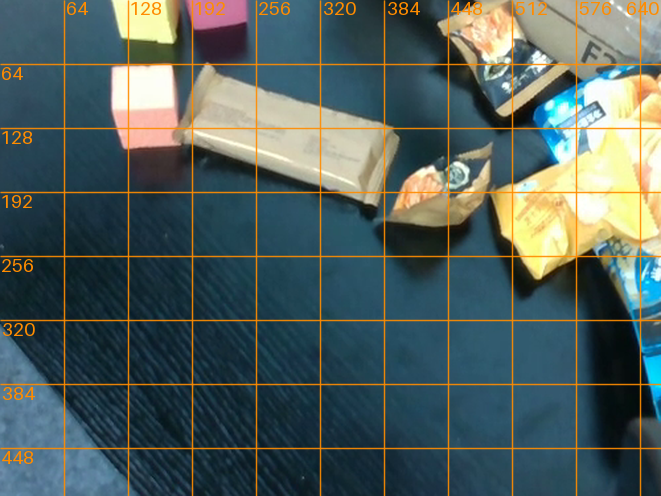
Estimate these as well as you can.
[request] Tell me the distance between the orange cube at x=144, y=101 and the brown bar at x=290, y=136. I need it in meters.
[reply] The 3D distance between the orange cube at x=144, y=101 and the brown bar at x=290, y=136 comes to 0.089 m.
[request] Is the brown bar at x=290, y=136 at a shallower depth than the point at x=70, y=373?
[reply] No.
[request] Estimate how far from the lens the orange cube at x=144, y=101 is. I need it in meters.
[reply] In camera coordinates, the orange cube at x=144, y=101 has a depth of 0.490 m.
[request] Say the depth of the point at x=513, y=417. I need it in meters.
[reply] The point at x=513, y=417 lies at roughly 0.428 m from the camera.
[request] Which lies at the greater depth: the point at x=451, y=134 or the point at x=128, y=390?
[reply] Of the point at x=451, y=134 and the point at x=128, y=390, the camera is farther from the point at x=451, y=134.
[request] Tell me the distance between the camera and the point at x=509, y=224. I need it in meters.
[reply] Judging by eye, the point at x=509, y=224 is 0.482 m from the camera.
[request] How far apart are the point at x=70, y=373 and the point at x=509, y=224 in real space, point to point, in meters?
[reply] As the crow flies, the point at x=70, y=373 to the point at x=509, y=224 is 0.263 m.
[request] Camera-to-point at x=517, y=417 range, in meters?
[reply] In this image, the depth of the point at x=517, y=417 is roughly 0.428 m.
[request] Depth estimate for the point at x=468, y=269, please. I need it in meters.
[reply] Relative to the camera, the point at x=468, y=269 sits at a depth of 0.475 m.
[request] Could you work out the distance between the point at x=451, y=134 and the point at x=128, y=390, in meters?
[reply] In the real scene, the point at x=451, y=134 and the point at x=128, y=390 are separated by 0.262 m, point to point.
